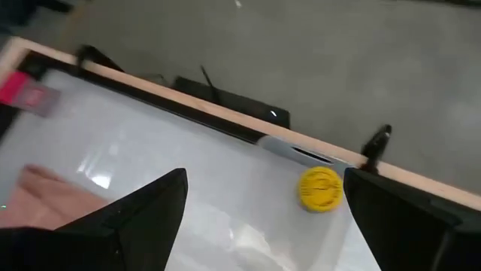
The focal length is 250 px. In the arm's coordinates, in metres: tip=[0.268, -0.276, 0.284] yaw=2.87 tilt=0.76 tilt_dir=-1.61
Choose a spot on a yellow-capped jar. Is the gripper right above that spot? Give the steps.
Yellow-capped jar: pixel (321, 188)
Where the gripper would land: (292, 217)
Error right in the image ≈ 0.037 m
Error up in the image ≈ 0.023 m
Image right, in the arm's axes = (cos(yaw), sin(yaw)) = (cos(2.87), sin(2.87)) = (-0.963, 0.268)
Image up, in the arm's axes = (-sin(yaw), cos(yaw)) = (-0.268, -0.963)
Move = error right × image right + error up × image up = 0.037 × (-0.963, 0.268) + 0.023 × (-0.268, -0.963) = (-0.042, -0.012) m
New position = tip + move = (0.268, -0.276) + (-0.042, -0.012) = (0.226, -0.288) m
Distance to move = √((-0.042)² + (-0.012)²) = 0.044 m
Lined up (within 0.02 m)? 0.044 ≥ 0.02, so no
